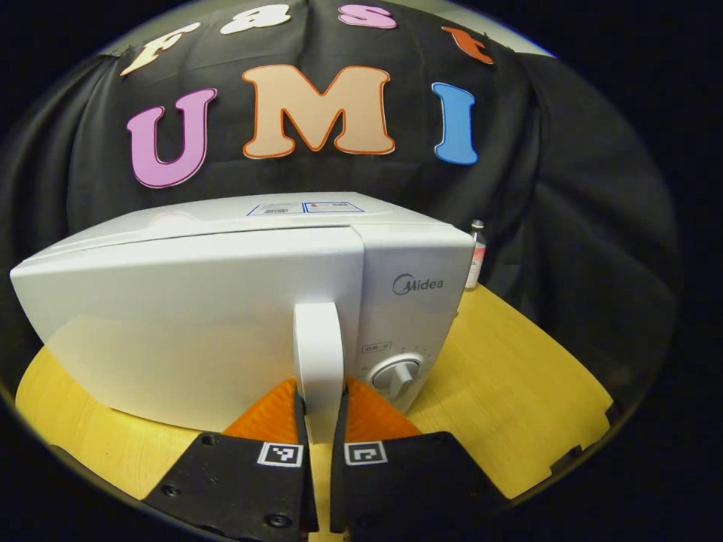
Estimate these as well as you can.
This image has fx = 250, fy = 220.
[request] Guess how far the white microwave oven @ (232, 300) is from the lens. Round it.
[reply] 4 inches
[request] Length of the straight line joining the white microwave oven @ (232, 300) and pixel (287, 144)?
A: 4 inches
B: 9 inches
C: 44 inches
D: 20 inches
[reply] D
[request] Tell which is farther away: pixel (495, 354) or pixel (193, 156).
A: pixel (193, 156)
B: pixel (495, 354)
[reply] A
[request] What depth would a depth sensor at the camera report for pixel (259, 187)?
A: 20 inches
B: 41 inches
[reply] A
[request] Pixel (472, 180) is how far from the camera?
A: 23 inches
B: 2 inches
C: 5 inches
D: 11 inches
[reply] A
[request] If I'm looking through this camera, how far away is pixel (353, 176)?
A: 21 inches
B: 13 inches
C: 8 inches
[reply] A
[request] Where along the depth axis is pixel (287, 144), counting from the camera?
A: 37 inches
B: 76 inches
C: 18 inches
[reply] C
